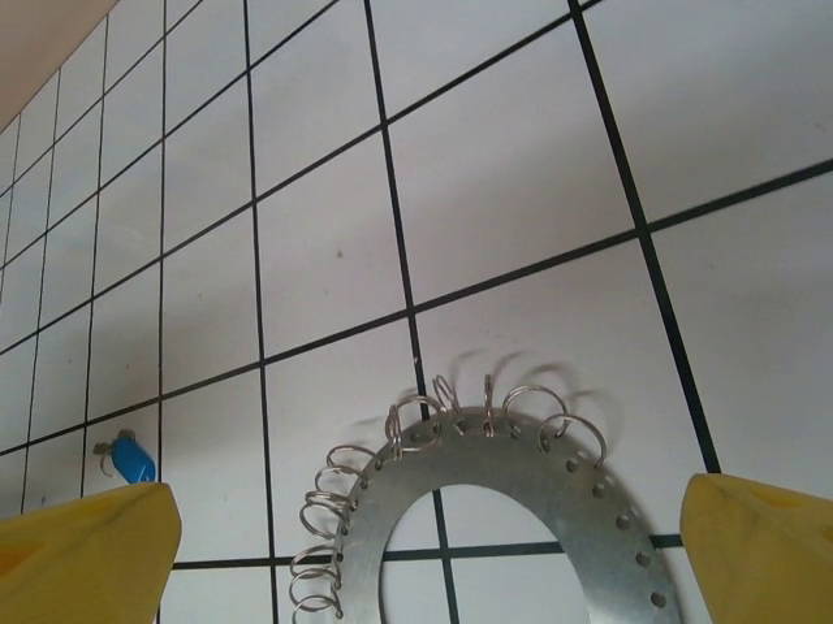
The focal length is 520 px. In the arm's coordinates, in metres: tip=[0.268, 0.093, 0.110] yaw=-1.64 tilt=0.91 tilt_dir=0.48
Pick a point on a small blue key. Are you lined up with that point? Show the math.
Small blue key: at (130, 458)
Where the gripper would land, going straight down: (593, 483)
Offset right in the picture ≈ -0.296 m
Offset up in the picture ≈ 0.014 m
Picture right, in the arm's axes = (cos(yaw), sin(yaw)) = (cos(-1.64), sin(-1.64)) = (-0.069, -0.998)
Picture up, in the arm's axes = (-sin(yaw), cos(yaw)) = (0.998, -0.069)
Move = offset right × picture right + offset up × picture up = -0.296 × (-0.069, -0.998) + 0.014 × (0.998, -0.069) = (0.034, 0.294) m
Goal = tip + move = (0.268, 0.093) + (0.034, 0.294) = (0.302, 0.387) m
Length of the move = √(0.034² + 0.294²) = 0.296 m
Lined up (within 0.02 m)? 0.296 ≥ 0.02, so no
